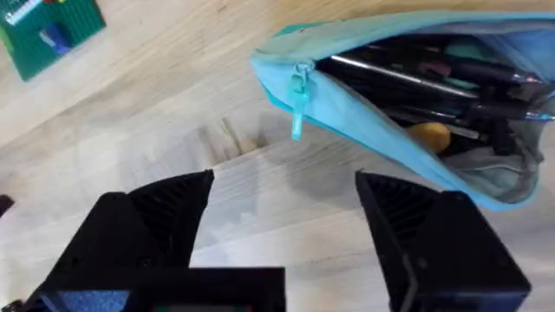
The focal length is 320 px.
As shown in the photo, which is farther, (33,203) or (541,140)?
(33,203)

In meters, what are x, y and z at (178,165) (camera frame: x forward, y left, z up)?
(0.377, 0.122, -0.016)

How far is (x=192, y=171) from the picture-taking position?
372 mm

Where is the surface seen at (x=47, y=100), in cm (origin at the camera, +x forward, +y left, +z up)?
(42.1, 31.1, 6.8)

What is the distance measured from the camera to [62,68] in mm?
401

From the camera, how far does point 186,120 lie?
36.1 centimetres

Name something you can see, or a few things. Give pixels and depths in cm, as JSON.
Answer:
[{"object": "light-blue bag", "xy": [364, 113], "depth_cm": 20.9}]

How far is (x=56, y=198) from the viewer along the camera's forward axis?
17.93 inches

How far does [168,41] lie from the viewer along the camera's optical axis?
0.35m

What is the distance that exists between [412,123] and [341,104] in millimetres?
75

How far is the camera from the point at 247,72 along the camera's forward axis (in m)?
0.33

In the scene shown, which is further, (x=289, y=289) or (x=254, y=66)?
(x=289, y=289)

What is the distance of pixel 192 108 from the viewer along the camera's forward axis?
0.35m

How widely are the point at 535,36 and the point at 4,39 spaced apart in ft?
1.86

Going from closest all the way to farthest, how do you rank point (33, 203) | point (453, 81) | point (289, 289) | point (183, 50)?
1. point (453, 81)
2. point (183, 50)
3. point (289, 289)
4. point (33, 203)

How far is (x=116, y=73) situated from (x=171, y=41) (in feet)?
0.28

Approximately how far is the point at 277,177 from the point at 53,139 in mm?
325

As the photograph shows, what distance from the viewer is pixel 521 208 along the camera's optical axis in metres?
0.28
